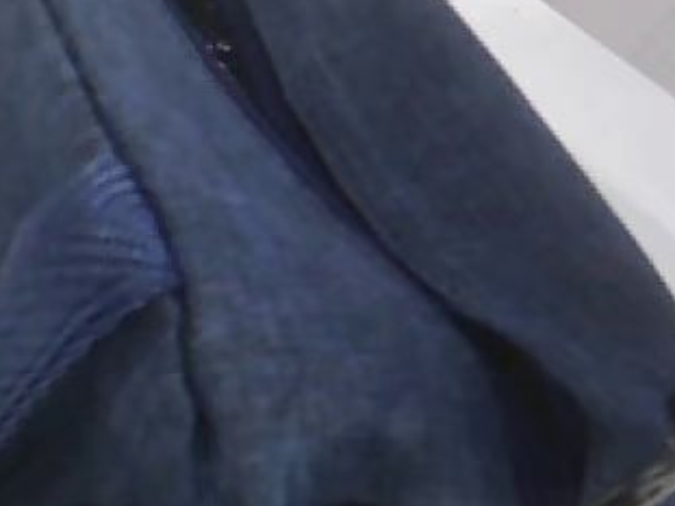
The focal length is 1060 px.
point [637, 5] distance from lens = 80 centimetres
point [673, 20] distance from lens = 79 centimetres
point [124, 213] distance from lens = 11 centimetres
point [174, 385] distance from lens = 10 centimetres
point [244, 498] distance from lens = 10 centimetres
